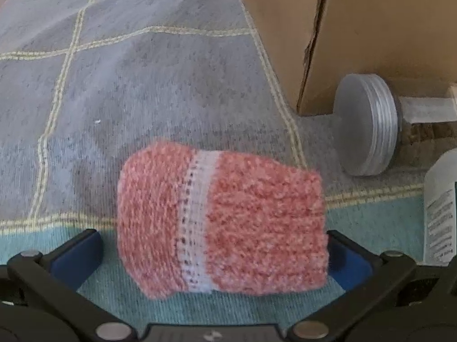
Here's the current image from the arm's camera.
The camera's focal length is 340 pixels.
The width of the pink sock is 78mm.
